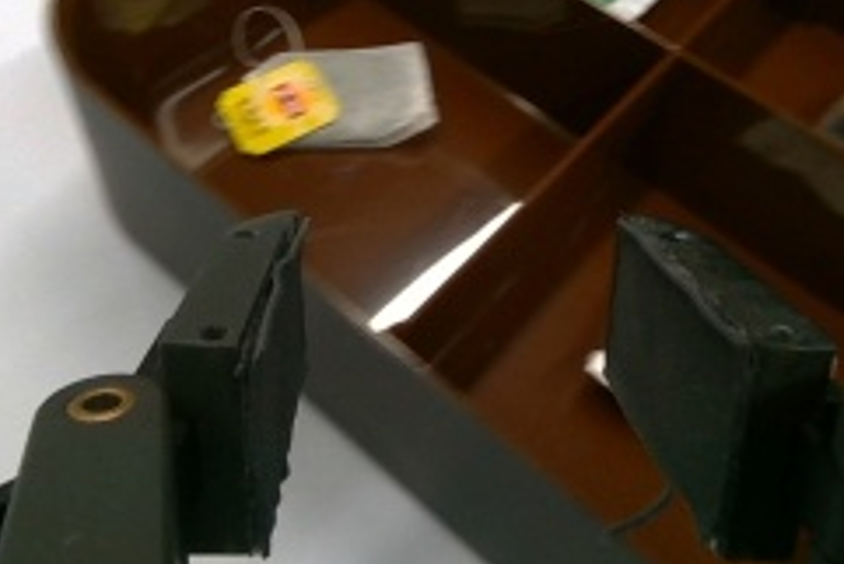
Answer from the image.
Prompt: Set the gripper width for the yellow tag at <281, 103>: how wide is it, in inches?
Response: 1.3 inches.

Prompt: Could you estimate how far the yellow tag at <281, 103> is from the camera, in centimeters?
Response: 23.5 centimeters.

